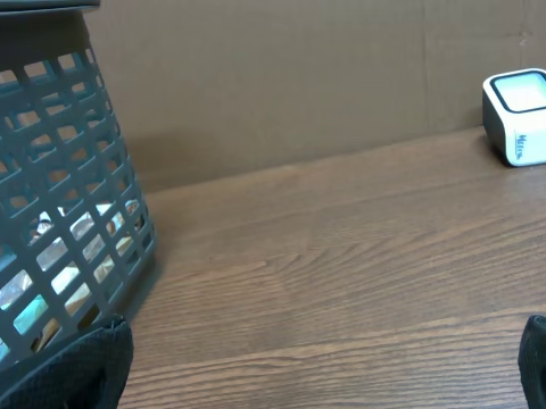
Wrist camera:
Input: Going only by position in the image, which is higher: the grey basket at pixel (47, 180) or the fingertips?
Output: the grey basket at pixel (47, 180)
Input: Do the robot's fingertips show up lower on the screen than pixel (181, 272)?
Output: yes
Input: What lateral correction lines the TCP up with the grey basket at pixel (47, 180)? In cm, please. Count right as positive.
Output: -20.1
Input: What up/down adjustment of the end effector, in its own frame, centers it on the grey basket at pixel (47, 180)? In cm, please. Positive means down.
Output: 3.0
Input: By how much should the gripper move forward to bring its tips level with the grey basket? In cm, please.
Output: 17.9
